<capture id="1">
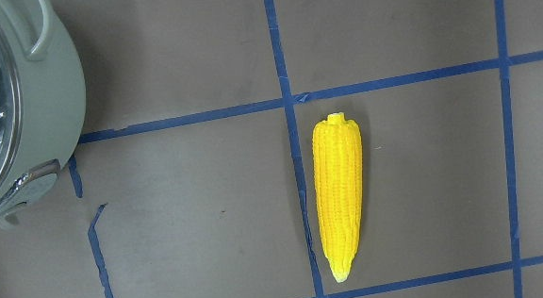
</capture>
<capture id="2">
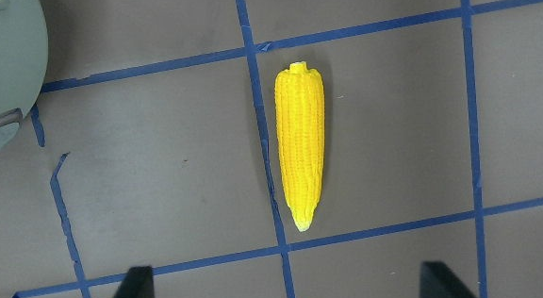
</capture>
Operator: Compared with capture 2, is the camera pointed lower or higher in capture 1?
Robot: Higher.
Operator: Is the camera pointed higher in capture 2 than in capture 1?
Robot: No.
